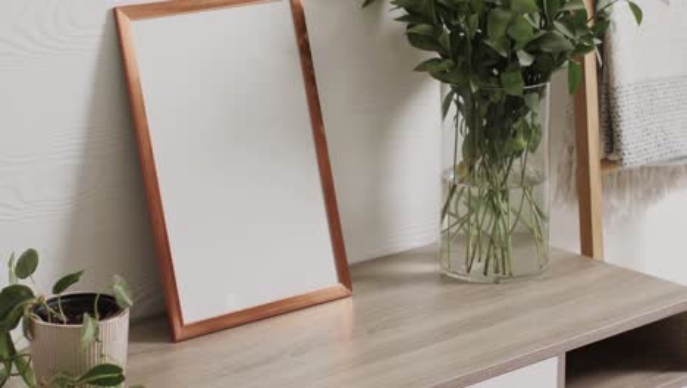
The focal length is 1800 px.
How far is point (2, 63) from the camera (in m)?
2.06
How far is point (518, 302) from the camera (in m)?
2.27
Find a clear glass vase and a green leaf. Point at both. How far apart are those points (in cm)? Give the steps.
Clear glass vase: at (496, 187), depth ~ 230.4 cm
Green leaf: at (554, 43), depth ~ 221.3 cm
Offset in the image plane ~ 18.8 cm
Depth offset = 230.4 - 221.3 = 9.1 cm
Total distance = sqrt(offset in the image plane**2 + depth offset**2) = sqrt(18.8**2 + 9.1**2) = 20.9 cm
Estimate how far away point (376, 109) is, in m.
2.37
